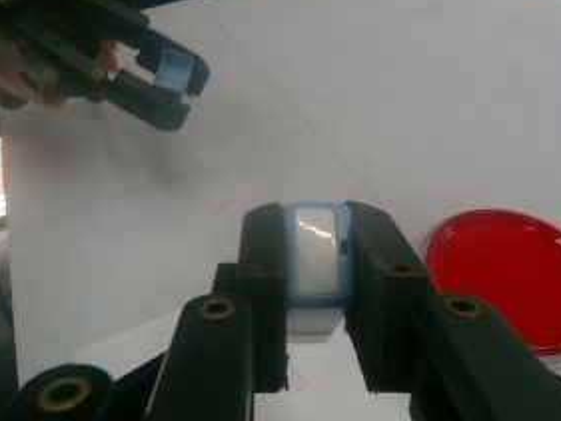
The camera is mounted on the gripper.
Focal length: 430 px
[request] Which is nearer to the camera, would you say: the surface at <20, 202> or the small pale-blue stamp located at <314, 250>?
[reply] the small pale-blue stamp located at <314, 250>
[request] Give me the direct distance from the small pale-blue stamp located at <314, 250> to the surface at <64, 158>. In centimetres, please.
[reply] ~25.5 centimeters
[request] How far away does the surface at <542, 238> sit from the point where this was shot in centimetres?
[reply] ~20.8 centimeters
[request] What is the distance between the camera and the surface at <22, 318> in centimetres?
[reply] ~21.1 centimeters
